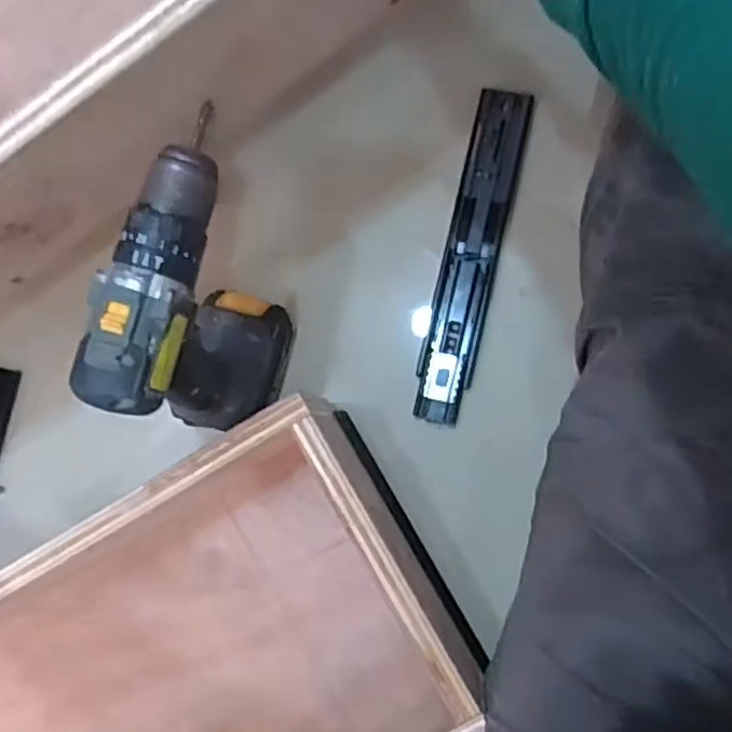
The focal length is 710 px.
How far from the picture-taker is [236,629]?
0.567 meters

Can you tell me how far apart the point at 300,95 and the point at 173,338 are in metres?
0.322

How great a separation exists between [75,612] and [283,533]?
184mm

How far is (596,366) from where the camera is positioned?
44.4 centimetres

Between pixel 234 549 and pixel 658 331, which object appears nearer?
pixel 658 331

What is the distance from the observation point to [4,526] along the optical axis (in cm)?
63.1

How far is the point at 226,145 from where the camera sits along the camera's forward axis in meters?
0.645

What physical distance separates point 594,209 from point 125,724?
21.52 inches

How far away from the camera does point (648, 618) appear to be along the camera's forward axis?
39.4 centimetres

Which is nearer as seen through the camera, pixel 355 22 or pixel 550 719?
pixel 550 719

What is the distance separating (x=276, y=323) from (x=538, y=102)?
0.936 feet

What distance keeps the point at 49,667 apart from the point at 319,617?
0.230 metres

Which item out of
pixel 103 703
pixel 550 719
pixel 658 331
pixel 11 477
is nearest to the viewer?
pixel 550 719

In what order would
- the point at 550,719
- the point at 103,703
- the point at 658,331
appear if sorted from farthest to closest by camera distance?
the point at 103,703, the point at 658,331, the point at 550,719

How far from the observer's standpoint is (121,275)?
0.405 meters

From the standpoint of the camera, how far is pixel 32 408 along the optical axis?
63.4 centimetres

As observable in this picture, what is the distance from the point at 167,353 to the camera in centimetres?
42.3

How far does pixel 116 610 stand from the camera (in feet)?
1.875

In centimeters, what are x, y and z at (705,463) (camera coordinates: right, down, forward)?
(20.0, 5.8, 40.9)

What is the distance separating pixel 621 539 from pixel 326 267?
34.0 cm

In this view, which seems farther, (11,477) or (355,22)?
(11,477)

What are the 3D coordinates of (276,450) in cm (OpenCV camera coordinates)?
(-7.1, 6.8, 56.7)

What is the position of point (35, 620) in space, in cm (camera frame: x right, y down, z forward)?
(-27.2, 21.0, 57.9)
